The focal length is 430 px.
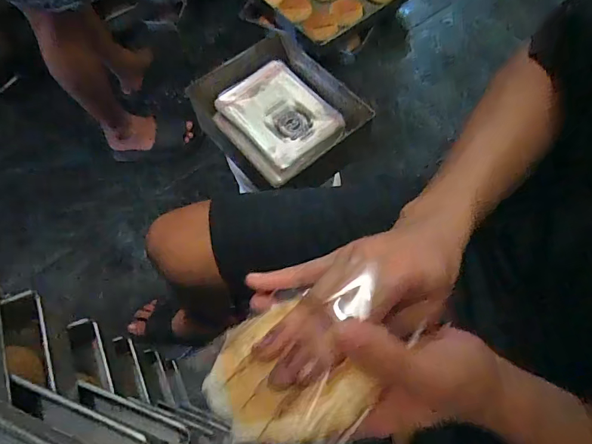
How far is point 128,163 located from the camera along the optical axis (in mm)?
1169

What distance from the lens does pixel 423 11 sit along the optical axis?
1.357 m

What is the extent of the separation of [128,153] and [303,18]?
25.73 inches

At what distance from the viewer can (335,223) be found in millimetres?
614

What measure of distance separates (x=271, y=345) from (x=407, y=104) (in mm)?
1157

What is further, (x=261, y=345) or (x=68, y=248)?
(x=68, y=248)

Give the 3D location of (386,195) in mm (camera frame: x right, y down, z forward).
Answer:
(129, -38, 606)

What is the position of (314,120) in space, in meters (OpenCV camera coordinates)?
(0.032, -0.177, 0.739)

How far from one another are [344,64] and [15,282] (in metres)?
1.071

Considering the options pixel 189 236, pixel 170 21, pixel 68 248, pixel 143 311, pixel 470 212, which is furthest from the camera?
pixel 170 21

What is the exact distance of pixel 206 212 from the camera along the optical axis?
20.69 inches

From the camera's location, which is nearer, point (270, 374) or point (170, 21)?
point (270, 374)

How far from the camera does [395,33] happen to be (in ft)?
4.297

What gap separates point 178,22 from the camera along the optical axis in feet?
4.718

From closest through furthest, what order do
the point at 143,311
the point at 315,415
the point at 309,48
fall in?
the point at 315,415
the point at 143,311
the point at 309,48

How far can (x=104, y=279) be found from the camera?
3.525 ft

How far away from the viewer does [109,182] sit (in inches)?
45.29

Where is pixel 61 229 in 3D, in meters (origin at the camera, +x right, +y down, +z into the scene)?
(-0.610, 0.019, 1.109)

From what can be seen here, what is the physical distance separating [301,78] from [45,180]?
0.788m

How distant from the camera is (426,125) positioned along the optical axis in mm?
1257

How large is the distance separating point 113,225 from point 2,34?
2.627 ft

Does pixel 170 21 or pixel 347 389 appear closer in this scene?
pixel 347 389

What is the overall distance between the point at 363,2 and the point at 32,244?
1170 mm
